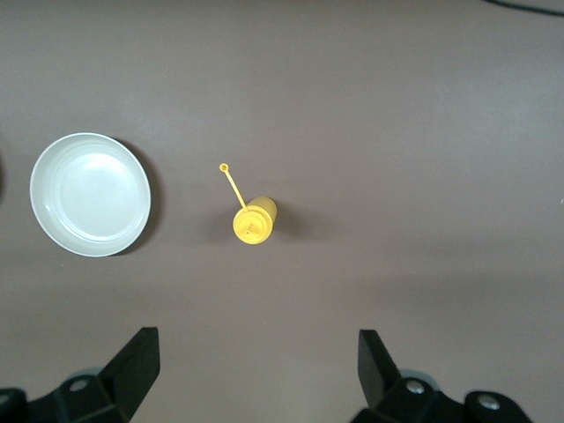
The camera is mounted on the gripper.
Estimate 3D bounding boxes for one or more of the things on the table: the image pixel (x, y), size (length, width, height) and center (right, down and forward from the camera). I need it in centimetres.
- yellow plastic bottle: [254, 223], [10.1, 4.8, 15.3], [-4.8, -1.4, 47.6] cm
- white plate: [89, 193], [19.4, 18.8, 2.3], [-30.8, -2.6, 55.5] cm

